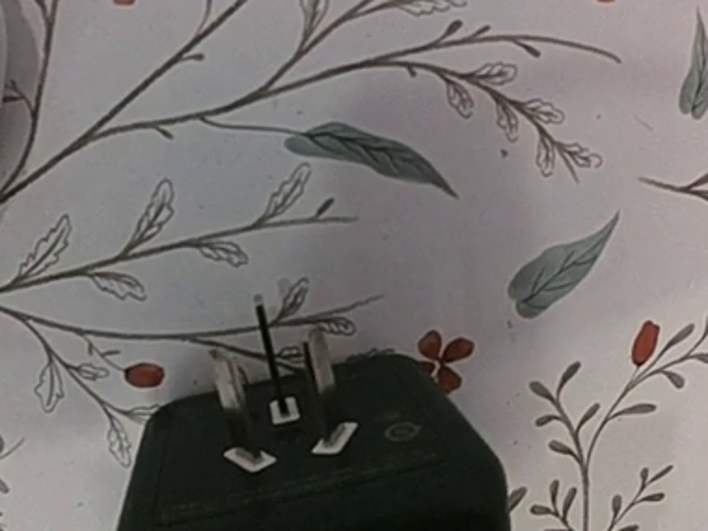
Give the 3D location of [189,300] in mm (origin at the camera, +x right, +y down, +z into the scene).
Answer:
(-33, 7, 123)

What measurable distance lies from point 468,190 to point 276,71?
4.6 centimetres

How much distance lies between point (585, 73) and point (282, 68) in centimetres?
6.6

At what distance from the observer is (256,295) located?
126mm

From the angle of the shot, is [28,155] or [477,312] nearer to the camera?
[28,155]

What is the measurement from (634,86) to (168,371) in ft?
0.40

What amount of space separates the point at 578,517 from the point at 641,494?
0.02 m

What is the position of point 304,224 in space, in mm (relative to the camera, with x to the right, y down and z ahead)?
(-10, -8, 125)

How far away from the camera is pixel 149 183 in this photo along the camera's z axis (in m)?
0.12

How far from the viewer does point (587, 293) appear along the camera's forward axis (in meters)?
0.14

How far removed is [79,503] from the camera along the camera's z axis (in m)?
0.13

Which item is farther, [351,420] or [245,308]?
[245,308]

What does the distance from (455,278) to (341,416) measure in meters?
0.04

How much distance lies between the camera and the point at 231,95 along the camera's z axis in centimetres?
11.8

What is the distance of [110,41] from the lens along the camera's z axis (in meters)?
0.11

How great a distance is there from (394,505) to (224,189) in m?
0.07

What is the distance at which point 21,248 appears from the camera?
0.12 meters

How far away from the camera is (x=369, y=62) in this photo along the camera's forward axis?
0.12 meters

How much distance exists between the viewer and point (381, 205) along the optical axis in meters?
0.13

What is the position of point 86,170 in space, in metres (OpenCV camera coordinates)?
(-0.051, -0.018, 0.115)

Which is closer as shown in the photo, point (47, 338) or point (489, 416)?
point (47, 338)
